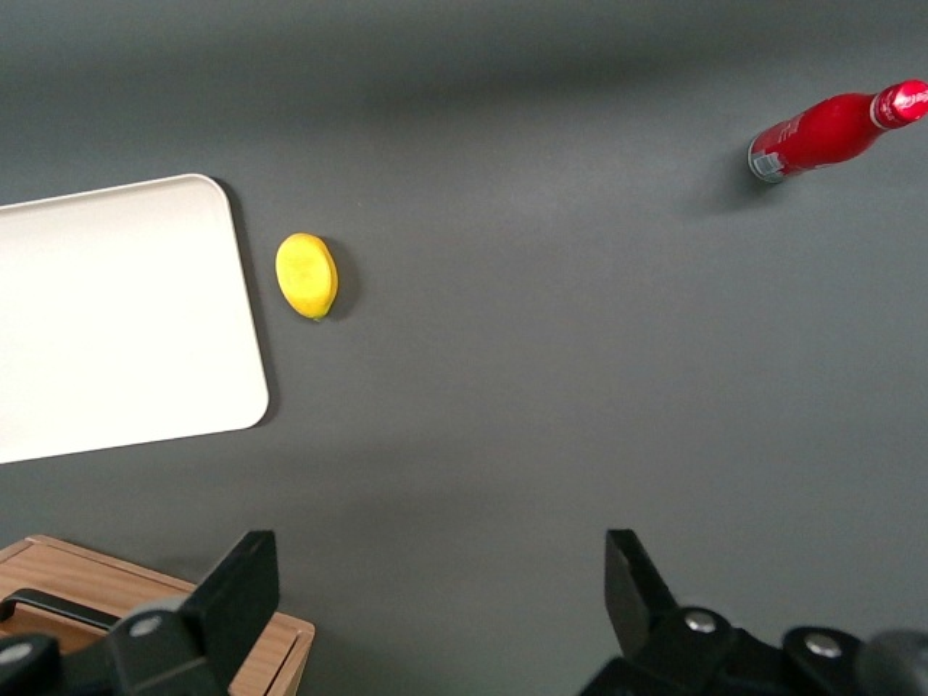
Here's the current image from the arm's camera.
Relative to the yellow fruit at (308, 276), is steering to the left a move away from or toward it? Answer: toward
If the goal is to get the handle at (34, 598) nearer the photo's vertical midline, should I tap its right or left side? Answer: left
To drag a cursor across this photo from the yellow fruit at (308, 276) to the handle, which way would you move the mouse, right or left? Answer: left
